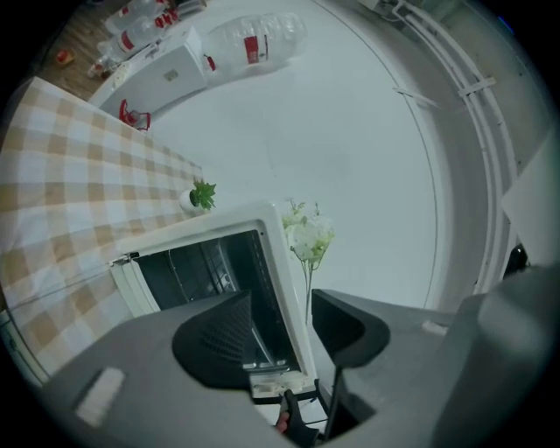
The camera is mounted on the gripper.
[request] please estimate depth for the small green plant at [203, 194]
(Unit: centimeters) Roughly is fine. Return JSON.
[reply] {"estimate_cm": 35}
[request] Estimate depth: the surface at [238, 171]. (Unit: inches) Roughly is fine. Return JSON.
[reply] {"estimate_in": 20}
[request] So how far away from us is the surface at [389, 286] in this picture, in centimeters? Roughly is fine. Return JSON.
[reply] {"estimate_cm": 61}
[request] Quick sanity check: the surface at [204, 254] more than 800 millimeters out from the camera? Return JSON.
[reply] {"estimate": false}
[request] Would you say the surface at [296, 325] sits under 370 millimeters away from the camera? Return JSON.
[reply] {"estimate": true}
